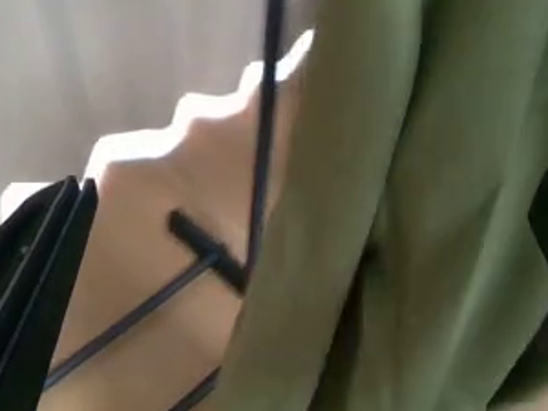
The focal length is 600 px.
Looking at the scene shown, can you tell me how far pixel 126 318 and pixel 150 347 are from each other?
0.061 meters

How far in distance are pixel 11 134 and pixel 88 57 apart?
171 millimetres

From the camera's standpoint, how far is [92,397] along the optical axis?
2.832ft

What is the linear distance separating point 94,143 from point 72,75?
0.159 meters

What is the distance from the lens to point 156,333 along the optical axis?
0.937 metres

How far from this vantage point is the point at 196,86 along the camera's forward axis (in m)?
1.200

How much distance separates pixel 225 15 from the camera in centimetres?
112.9

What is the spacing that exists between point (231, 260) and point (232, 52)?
447 millimetres

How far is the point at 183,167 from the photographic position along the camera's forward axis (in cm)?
117.0

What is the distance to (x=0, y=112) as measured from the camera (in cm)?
90.1

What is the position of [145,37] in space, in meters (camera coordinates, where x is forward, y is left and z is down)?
(1.013, 0.219, -0.283)

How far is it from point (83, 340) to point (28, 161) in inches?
12.28

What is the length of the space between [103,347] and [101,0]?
0.526 meters

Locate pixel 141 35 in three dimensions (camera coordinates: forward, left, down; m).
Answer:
(1.003, 0.223, -0.284)

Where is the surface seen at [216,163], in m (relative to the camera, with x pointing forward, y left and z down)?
(1.185, 0.117, -0.084)

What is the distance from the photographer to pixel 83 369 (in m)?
0.885

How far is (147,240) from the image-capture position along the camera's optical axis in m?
1.053

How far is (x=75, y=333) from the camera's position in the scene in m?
0.935
